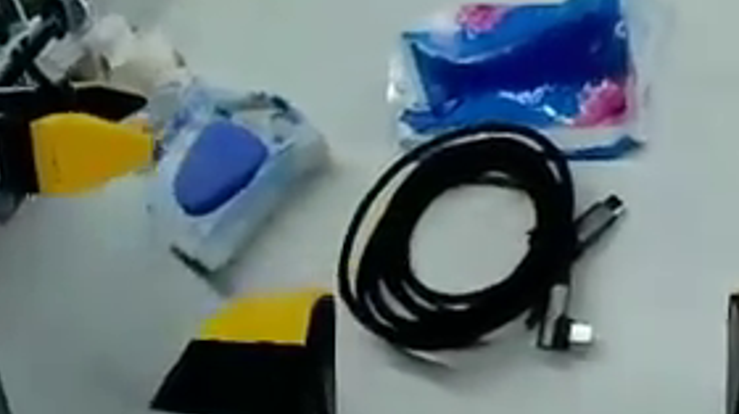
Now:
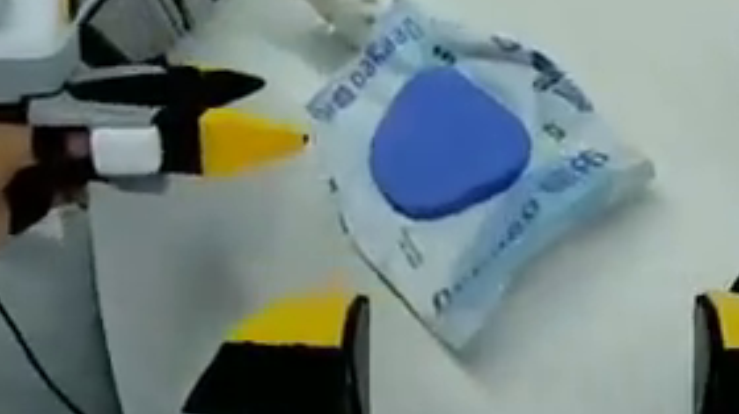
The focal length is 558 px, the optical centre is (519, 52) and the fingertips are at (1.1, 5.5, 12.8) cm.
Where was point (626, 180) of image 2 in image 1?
[305, 155]
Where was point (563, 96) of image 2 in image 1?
[286, 118]
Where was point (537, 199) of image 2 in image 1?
[260, 182]
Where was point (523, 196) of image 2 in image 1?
[256, 183]
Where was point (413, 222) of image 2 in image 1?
[198, 218]
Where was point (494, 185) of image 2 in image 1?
[242, 183]
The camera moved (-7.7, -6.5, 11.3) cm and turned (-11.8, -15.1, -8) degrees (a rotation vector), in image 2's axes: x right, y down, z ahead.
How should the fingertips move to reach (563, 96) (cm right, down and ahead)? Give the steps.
In image 1: (286, 118)
Lens distortion: too large to triangulate
Depth: about 25.6 cm
Right of the camera = (x - centre x) * depth / focal length = (563 - 519) * 25.6 / 558 = 2.0 cm
Down from the camera = (y - centre y) * depth / focal length = (96 - 52) * 25.6 / 558 = 2.0 cm
Offset = (right, down, depth) - fingertips = (2.0, 2.0, 25.6) - (1.1, 5.5, 12.8) = (0.9, -3.5, 12.8) cm
Between the fingers? no
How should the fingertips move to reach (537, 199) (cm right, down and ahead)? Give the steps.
In image 1: (260, 182)
Lens distortion: large, but it has little effect on this depth
Corrected for the turn = (260, 182) rotated by (11.8, 15.1, 8) degrees = (420, 35)
Disparity in y = 35 - 199 = -164 px
Pixels from centre = 35 - 52 = -17 px
Depth = (focal length * move down - pixels from centre * move ahead) / disparity = (558 * (-6.5) - (-17) * 11.3) / (-164) = (-3627 - (-192.1)) / (-164) = -3434.9 / (-164) = 20.9 cm
Right of the camera: about 0.7 cm
Down from the camera: about 5.7 cm
Offset = (right, down, depth) - fingertips = (0.7, 5.7, 20.9) - (1.1, 5.5, 12.8) = (-0.4, 0.2, 8.1) cm
Between the fingers? no
